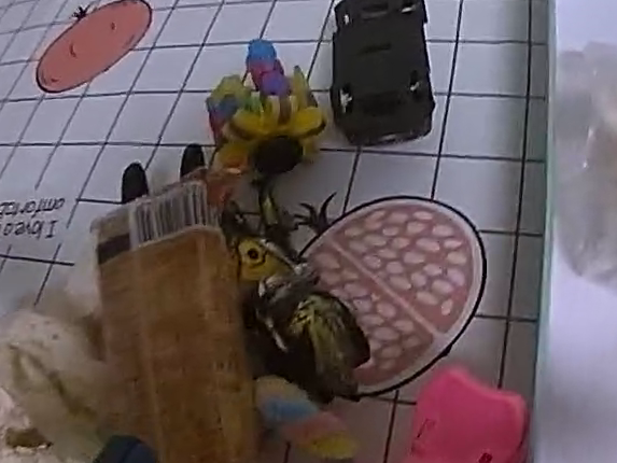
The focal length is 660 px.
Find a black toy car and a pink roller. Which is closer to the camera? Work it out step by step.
Black toy car: pixel (381, 90), depth: about 21.1 cm
Pink roller: pixel (465, 445), depth: about 15.1 cm
Depths: 15.1 < 21.1
Answer: pink roller
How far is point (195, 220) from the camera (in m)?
0.16
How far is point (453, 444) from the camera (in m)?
0.15
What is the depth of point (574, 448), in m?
0.17
